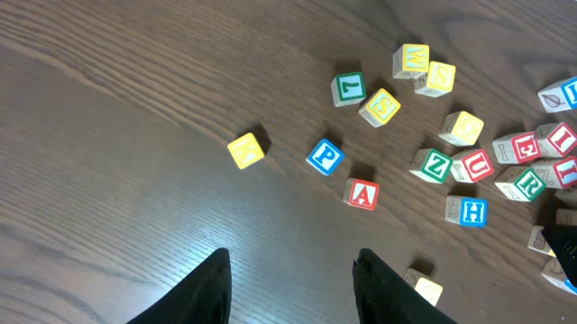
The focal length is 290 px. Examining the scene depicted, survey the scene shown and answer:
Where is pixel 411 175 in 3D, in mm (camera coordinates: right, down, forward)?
(146, 17, 354)

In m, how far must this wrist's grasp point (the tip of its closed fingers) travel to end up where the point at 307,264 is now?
0.269

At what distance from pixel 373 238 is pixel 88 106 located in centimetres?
37.1

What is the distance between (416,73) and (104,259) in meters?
0.419

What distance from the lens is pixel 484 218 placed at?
1.070 ft

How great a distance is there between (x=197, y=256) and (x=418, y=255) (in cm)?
26.4

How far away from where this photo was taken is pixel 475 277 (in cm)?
35.6

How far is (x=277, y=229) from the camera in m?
0.347

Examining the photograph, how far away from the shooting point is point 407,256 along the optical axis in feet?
1.157

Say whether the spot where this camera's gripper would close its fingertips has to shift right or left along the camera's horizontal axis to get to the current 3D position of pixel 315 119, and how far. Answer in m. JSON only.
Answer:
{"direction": "right", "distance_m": 0.030}

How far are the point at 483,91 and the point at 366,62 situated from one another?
15.0 centimetres

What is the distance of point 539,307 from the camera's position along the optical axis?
359 millimetres

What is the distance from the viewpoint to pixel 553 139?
0.329 m

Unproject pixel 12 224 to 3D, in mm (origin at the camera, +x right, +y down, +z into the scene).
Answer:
(-322, 72, 335)

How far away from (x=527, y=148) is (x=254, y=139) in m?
0.308

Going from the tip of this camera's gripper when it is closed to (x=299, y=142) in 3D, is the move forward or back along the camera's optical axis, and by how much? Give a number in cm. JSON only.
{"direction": "forward", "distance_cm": 25.4}

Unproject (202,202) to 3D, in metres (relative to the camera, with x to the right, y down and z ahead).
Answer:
(-0.104, 0.047, 0.344)

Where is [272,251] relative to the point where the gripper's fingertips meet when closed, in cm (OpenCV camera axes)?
(-2.0, 7.2, 25.1)

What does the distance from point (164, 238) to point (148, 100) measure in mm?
164

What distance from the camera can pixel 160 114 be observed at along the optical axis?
1.125ft

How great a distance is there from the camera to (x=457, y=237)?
1.165 ft

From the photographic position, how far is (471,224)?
1.069 feet
